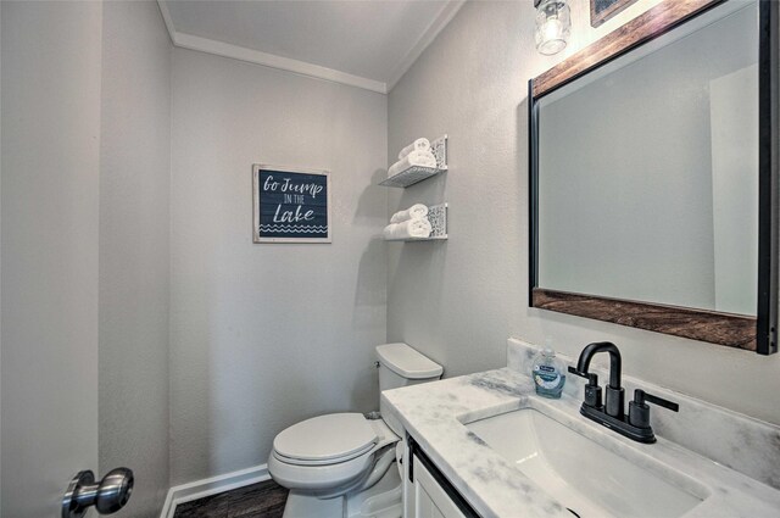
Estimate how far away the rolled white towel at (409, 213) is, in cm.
151.6
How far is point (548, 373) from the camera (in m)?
0.89
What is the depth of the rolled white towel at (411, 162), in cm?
147.6
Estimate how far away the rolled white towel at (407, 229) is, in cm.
148.6
